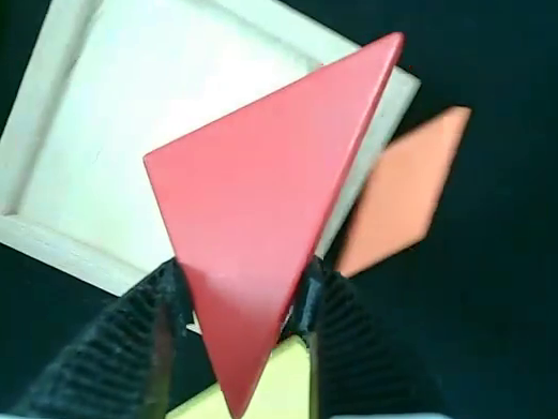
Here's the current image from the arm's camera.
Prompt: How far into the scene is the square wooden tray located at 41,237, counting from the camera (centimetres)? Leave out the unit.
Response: 17.9

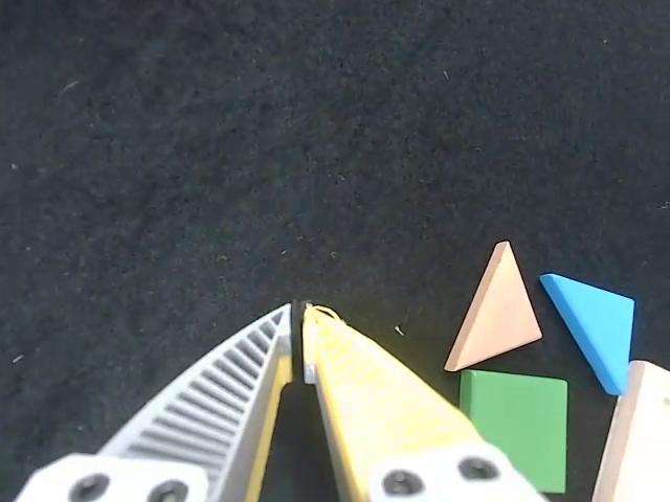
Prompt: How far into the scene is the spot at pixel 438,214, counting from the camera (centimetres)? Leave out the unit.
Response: 16.8

